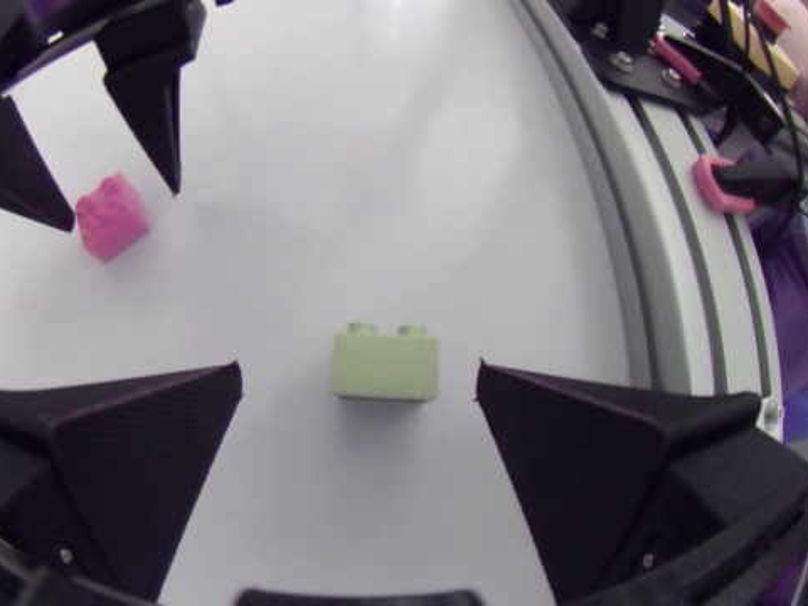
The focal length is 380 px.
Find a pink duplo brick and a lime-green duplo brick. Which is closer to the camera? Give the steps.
Pink duplo brick: pixel (110, 211), depth ≈ 15.2 cm
Lime-green duplo brick: pixel (382, 362), depth ≈ 11.1 cm
Depths: 11.1 < 15.2
Closer: lime-green duplo brick
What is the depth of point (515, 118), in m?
0.186
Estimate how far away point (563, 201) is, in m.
0.165
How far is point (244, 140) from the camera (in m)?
0.186
